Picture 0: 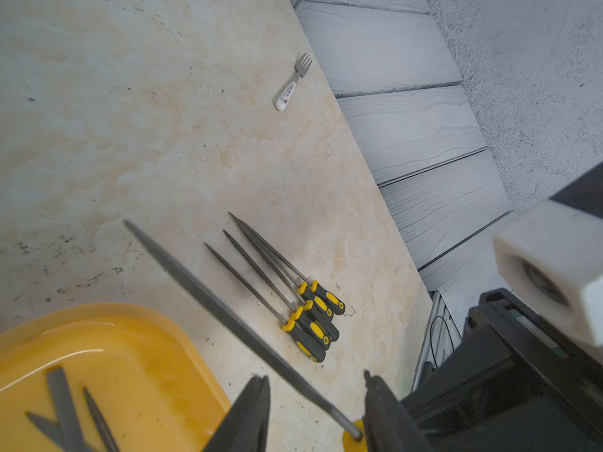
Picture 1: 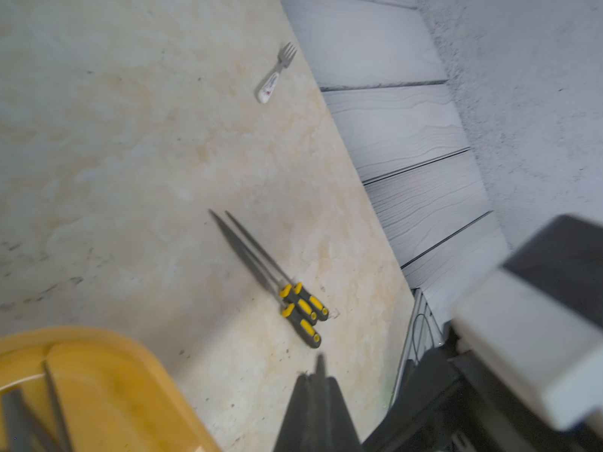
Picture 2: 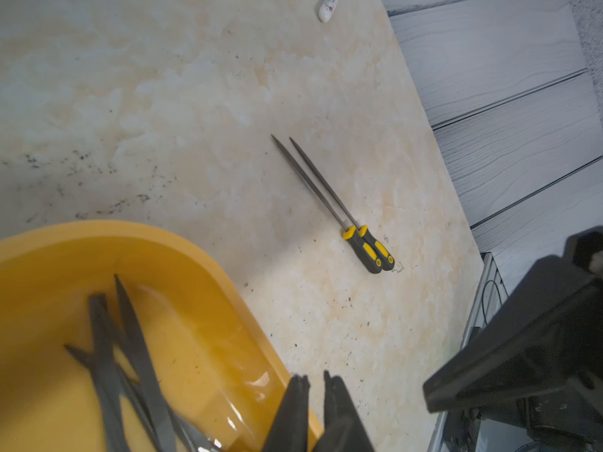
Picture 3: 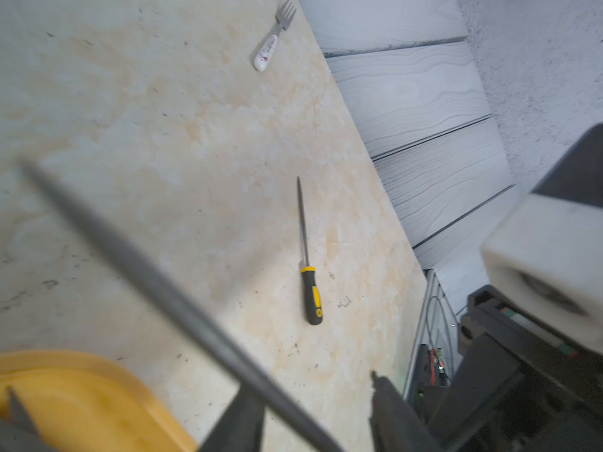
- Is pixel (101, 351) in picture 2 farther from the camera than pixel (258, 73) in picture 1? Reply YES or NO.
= NO
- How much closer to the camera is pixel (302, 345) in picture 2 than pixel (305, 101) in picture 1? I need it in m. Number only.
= 0.281
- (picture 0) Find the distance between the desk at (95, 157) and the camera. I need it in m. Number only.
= 0.206
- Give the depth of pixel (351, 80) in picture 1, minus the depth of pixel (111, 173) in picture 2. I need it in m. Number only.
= 0.383
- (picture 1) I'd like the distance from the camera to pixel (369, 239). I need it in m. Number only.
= 0.540
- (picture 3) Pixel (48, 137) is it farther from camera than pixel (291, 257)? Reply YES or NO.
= NO
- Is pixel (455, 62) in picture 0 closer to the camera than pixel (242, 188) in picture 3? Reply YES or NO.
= NO
